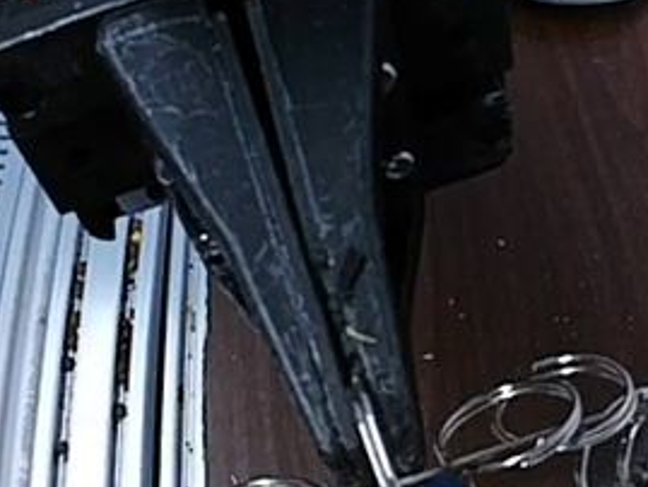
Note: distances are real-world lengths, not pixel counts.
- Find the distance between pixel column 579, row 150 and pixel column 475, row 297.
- Estimated: 5.0 inches.
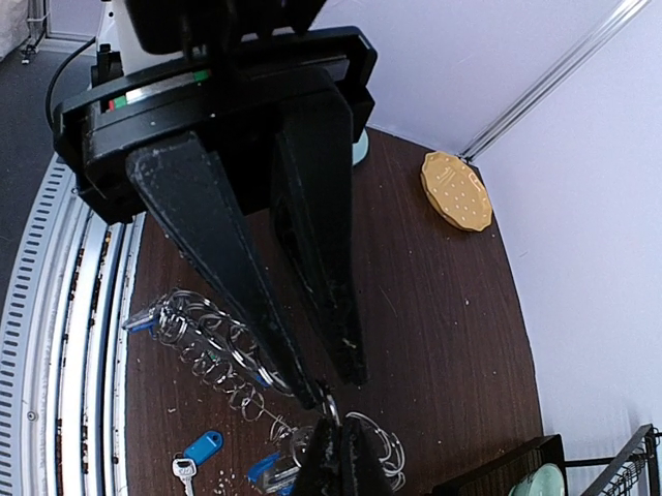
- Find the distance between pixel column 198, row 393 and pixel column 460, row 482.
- Estimated: 13.8 inches.
